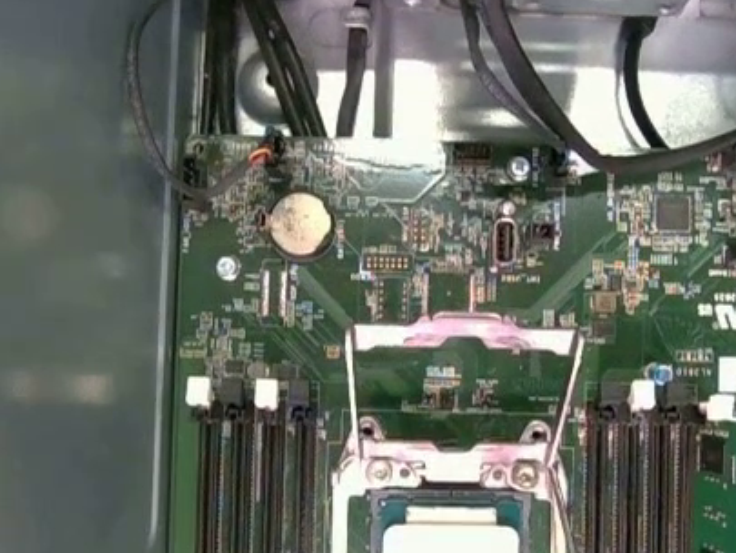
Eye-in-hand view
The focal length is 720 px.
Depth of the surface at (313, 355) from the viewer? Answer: The camera is 0.236 m from the surface at (313, 355).
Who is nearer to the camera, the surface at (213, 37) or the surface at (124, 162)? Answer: The nearer one is the surface at (124, 162).
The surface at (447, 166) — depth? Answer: It's roughly 0.242 m from the lens.
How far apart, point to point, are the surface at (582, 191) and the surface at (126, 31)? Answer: Approximately 0.145 m.
